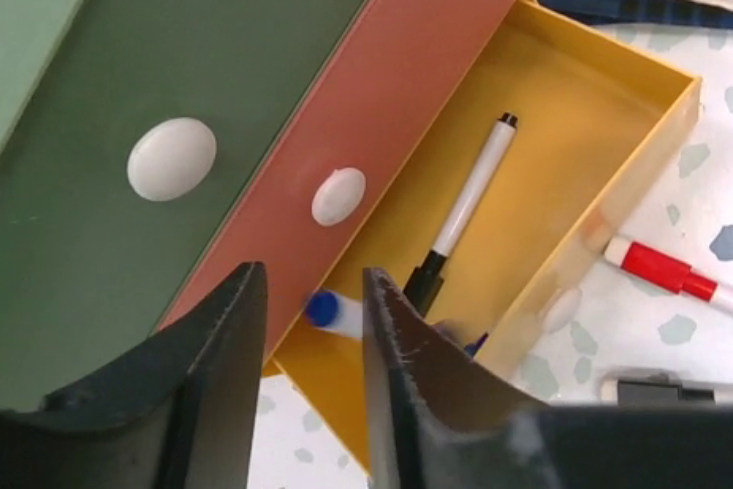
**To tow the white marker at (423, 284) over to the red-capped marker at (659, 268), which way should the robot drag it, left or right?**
right

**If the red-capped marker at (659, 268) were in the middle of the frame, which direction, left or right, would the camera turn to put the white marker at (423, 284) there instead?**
left

